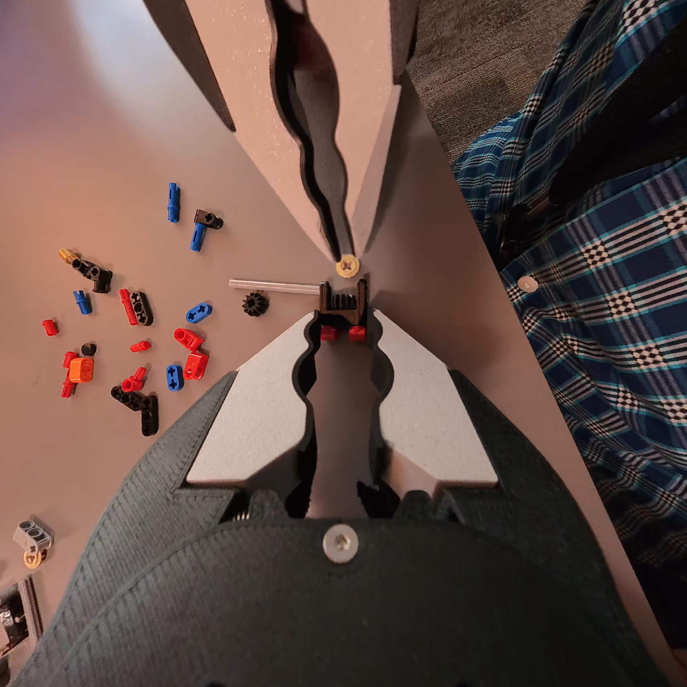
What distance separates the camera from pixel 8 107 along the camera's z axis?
0.218 metres

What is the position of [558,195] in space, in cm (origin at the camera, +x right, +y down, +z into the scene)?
(9.0, -6.2, 12.0)

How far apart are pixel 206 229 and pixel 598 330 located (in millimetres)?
208

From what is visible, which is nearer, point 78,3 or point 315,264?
point 315,264

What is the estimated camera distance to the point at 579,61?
131 millimetres

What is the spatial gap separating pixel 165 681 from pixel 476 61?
1.380m

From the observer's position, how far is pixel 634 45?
0.090 m

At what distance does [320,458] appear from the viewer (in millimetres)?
154

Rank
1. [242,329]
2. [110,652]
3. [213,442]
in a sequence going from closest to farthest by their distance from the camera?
[110,652] < [213,442] < [242,329]

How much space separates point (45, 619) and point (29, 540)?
0.164ft

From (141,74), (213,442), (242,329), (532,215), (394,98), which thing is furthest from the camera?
(141,74)

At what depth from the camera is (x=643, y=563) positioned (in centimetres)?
18.9

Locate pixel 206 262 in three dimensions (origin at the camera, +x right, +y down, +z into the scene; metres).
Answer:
(-0.084, -0.050, 0.177)

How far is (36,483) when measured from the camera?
0.606ft

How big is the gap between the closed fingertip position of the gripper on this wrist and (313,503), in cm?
10.2

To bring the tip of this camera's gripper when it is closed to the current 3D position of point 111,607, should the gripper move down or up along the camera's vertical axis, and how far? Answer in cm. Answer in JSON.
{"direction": "down", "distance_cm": 5.4}

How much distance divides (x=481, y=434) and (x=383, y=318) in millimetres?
62

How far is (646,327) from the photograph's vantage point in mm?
101

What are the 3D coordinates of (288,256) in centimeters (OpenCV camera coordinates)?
(-3.2, -5.1, 16.8)

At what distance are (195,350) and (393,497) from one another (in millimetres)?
136

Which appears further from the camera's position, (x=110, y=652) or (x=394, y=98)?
(x=394, y=98)

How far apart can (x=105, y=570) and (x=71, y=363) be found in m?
0.184

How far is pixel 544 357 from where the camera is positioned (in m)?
0.161

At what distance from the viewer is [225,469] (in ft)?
0.213

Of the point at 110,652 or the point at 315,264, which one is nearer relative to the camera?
the point at 110,652

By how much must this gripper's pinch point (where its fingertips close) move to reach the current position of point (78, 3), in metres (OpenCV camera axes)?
(-0.196, -0.236, 0.062)

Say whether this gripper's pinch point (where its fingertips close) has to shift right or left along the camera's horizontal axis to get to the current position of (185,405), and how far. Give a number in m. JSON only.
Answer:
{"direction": "left", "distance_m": 0.094}
